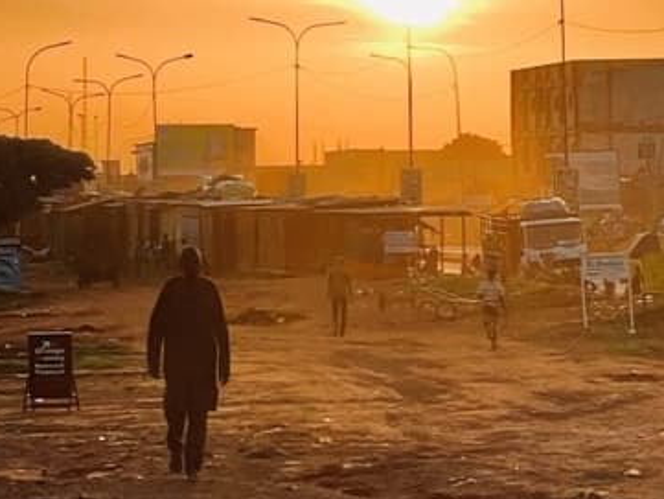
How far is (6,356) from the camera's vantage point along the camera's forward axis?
38.0 m

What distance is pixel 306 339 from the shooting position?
41315 mm

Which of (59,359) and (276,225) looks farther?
(276,225)

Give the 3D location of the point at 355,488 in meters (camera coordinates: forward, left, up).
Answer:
(17.50, -0.21, -2.06)

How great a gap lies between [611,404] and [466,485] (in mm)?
8458

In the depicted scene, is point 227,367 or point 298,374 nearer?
point 227,367

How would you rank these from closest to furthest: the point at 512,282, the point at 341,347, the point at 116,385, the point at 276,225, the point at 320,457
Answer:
1. the point at 320,457
2. the point at 116,385
3. the point at 341,347
4. the point at 512,282
5. the point at 276,225

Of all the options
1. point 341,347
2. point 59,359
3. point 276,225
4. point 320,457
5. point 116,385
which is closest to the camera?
point 320,457

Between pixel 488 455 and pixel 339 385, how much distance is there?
972 centimetres

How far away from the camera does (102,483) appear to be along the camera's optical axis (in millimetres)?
17067

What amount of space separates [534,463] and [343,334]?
23.5m

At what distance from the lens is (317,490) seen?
16.9 m

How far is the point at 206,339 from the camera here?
16.7m

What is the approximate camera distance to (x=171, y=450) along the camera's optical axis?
17329 millimetres

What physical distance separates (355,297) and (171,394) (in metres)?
42.6

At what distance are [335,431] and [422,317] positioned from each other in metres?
27.1

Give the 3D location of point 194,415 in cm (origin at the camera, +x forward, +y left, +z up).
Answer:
(1682, 115, -137)

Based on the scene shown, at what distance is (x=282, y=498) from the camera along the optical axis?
15832mm

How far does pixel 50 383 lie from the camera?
25446 millimetres

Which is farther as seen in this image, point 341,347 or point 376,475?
point 341,347

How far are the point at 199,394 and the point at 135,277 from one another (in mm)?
60593

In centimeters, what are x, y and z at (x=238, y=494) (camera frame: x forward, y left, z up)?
(1599, 74, -193)

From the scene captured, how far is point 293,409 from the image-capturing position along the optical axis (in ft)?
81.9
